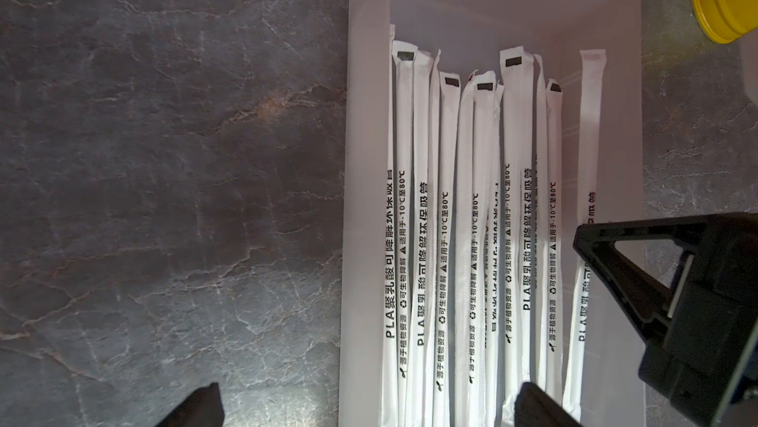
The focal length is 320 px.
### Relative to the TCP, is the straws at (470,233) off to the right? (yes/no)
Yes.

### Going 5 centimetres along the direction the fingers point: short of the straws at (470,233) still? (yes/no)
Yes.

